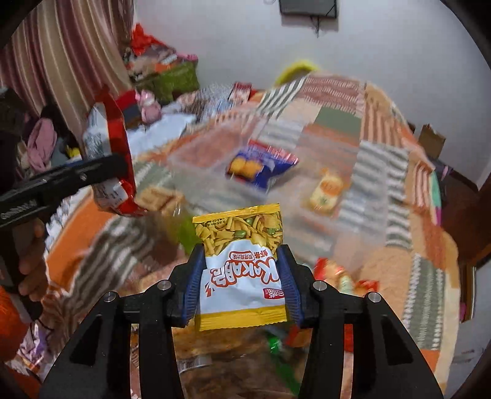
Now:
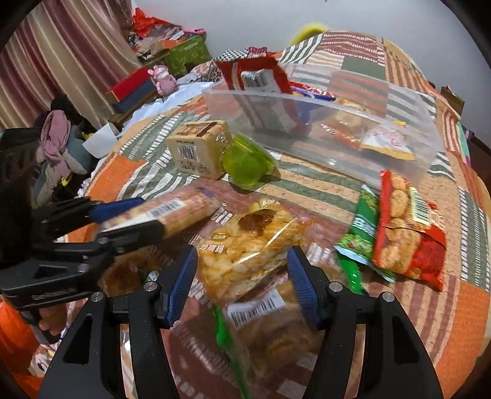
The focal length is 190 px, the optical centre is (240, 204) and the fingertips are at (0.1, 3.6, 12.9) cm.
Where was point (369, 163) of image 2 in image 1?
[315, 241]
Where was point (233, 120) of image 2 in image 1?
[195, 184]
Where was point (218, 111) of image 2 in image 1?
[182, 171]
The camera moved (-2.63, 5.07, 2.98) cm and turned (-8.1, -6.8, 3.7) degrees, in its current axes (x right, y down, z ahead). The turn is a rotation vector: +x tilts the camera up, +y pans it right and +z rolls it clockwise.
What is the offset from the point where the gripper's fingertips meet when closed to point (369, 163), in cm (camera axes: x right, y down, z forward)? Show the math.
Same point in image 1: (315, 241)
Lens distortion: too large to triangulate
Depth ≈ 15.2 cm
Right of the camera ≈ 12.7 cm
Down from the camera ≈ -4.0 cm
Offset = (right, down, depth) − fingertips = (12.7, -4.0, 15.2) − (0.1, 3.6, 12.9) = (12.6, -7.6, 2.3) cm
Between the fingers? no
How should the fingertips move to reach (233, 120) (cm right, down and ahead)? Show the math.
Same point in image 1: (195, 184)
Lens distortion: too large to triangulate
Depth ≈ 22.2 cm
Right of the camera ≈ -0.8 cm
Down from the camera ≈ -10.5 cm
Offset = (right, down, depth) − fingertips = (-0.8, -10.5, 22.2) − (0.1, 3.6, 12.9) = (-0.9, -14.1, 9.3) cm
Between the fingers? no
